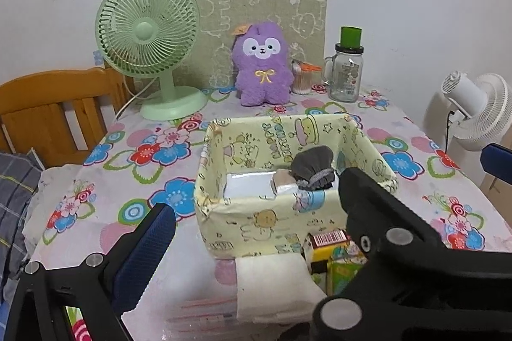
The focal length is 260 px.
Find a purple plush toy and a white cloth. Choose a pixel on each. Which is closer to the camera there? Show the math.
Purple plush toy: at (261, 50), depth: about 59.3 cm
White cloth: at (278, 290), depth: about 19.1 cm
Comparison: 19.1 < 59.3
Answer: white cloth
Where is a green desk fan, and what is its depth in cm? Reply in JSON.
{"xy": [147, 19], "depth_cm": 39.3}
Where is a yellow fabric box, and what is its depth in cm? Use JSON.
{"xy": [243, 226], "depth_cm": 22.2}
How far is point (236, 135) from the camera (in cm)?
34.3
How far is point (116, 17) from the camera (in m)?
0.379
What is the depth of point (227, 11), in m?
0.617
